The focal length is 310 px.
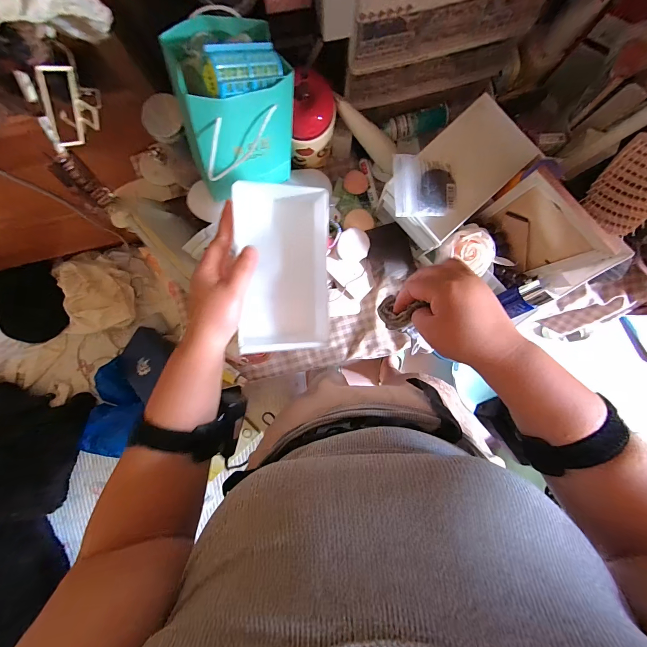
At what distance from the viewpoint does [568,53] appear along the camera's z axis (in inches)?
16.62

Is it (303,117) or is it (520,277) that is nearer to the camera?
(303,117)

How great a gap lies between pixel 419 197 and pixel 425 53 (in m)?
0.178

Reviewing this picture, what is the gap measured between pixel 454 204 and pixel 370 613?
42.1 cm

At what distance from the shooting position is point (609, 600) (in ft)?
0.530

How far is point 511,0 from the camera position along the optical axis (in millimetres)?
344

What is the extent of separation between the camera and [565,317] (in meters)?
0.568

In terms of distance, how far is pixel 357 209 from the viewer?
0.496 metres

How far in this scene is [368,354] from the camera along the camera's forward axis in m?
0.529

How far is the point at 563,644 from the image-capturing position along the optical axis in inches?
5.33

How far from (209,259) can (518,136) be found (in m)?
0.420

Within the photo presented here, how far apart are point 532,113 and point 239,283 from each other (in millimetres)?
540

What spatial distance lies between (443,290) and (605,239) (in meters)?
0.221

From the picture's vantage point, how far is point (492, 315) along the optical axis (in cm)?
26.9

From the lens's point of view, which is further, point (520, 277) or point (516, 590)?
point (520, 277)

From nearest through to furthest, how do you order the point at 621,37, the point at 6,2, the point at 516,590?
1. the point at 516,590
2. the point at 6,2
3. the point at 621,37

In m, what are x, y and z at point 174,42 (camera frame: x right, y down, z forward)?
(-0.143, -0.271, 0.294)

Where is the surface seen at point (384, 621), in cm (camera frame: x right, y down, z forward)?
(2.9, 14.1, 14.6)

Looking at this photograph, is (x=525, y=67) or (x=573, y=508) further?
(x=525, y=67)

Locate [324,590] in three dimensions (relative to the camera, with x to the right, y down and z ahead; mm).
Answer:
(0, 139, 160)

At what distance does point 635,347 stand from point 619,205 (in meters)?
1.315

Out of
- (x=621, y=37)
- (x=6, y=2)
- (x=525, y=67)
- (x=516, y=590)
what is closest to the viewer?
(x=516, y=590)

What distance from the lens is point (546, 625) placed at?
142mm
